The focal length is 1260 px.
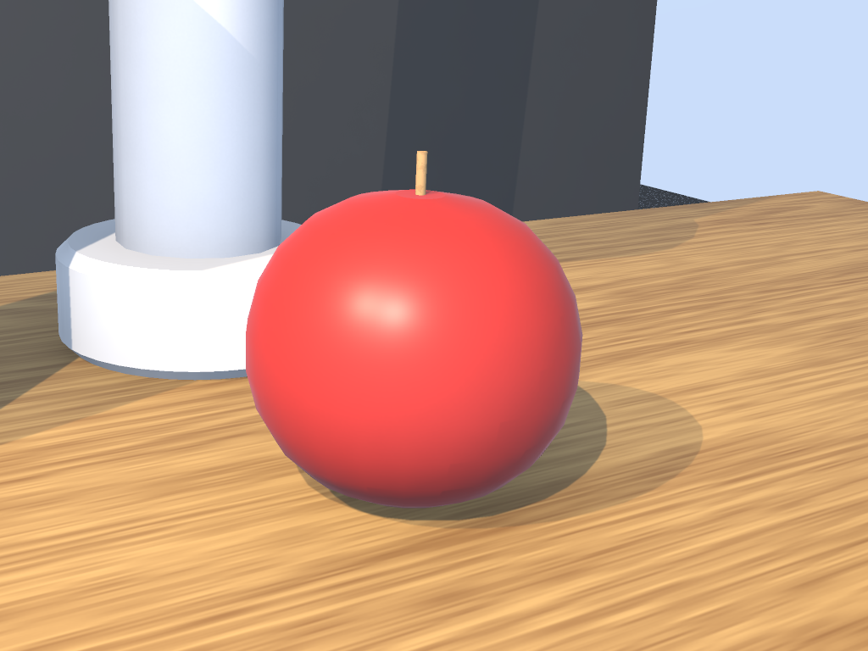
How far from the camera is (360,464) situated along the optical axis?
0.924 feet

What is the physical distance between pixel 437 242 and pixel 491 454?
0.161 feet

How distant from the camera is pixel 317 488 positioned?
320mm

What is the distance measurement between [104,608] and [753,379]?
0.239 metres

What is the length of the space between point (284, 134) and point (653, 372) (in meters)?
0.380

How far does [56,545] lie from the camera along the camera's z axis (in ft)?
0.932

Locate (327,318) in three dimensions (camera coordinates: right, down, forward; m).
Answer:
(-0.023, -0.002, 0.275)

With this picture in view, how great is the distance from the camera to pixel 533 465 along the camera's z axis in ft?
1.116

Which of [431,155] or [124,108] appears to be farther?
[431,155]

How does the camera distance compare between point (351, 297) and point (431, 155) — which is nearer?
point (351, 297)

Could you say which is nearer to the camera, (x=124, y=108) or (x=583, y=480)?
(x=583, y=480)

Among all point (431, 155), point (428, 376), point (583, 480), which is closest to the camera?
point (428, 376)

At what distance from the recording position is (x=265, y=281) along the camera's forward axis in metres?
0.296

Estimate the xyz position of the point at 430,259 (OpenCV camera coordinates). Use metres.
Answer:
(-0.001, -0.014, 0.276)

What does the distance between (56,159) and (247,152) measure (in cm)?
30.8

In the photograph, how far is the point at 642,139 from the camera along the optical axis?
0.902 m

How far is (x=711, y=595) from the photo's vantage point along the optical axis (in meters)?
0.275

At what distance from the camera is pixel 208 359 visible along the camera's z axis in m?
0.388

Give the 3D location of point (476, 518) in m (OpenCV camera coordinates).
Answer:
(0.010, 0.047, 0.307)

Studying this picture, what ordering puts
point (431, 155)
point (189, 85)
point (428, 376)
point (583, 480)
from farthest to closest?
point (431, 155), point (189, 85), point (583, 480), point (428, 376)

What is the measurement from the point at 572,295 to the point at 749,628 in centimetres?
8.7

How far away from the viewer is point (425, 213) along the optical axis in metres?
0.288
